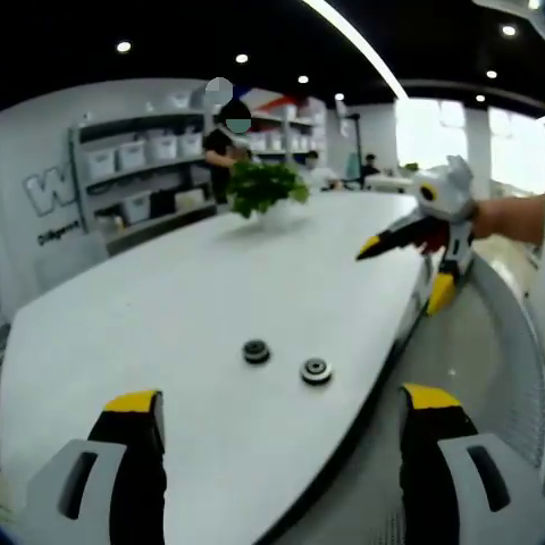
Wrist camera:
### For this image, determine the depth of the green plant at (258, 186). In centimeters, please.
The estimated depth of the green plant at (258, 186) from the camera is 86.6 centimeters.

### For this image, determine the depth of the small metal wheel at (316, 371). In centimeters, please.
The estimated depth of the small metal wheel at (316, 371) from the camera is 30.2 centimeters.

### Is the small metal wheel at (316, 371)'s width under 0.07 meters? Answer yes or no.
yes

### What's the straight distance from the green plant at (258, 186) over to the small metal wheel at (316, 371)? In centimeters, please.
The small metal wheel at (316, 371) lies at a distance from the green plant at (258, 186) of about 74.6 centimeters.

